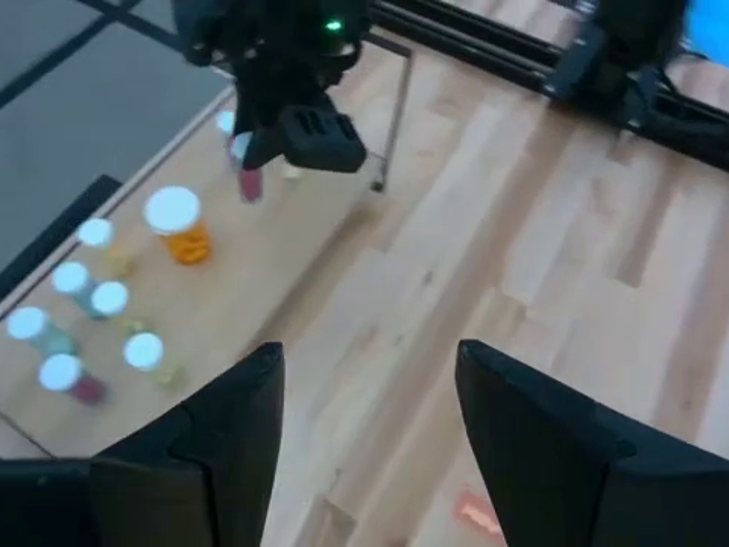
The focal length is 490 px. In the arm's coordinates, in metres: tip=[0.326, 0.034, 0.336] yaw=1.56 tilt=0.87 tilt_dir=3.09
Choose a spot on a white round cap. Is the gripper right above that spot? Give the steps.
White round cap: at (58, 377)
Going straight down, the gripper lands at: (320, 506)
Gap right in the picture ~ -0.190 m
Gap up in the picture ~ 0.074 m
Picture right, in the arm's axes = (cos(yaw), sin(yaw)) = (cos(1.56), sin(1.56)) = (0.011, 1.000)
Picture up, in the arm's axes = (-sin(yaw), cos(yaw)) = (-1.000, 0.011)
Move = gap right * picture right + gap up * picture up = -0.190 * (0.011, 1.000) + 0.074 * (-1.000, 0.011) = (-0.076, -0.189) m
New position = tip + move = (0.326, 0.034) + (-0.076, -0.189) = (0.250, -0.155) m
Distance to move = sqrt((-0.076)**2 + (-0.189)**2) = 0.204 m
Lined up (within 0.02 m)? 0.204 >= 0.02, so no
